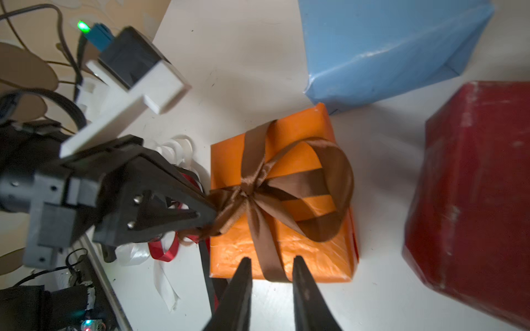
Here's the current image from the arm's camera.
the brown ribbon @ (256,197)/the dark red box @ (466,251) closer to jaws = brown ribbon
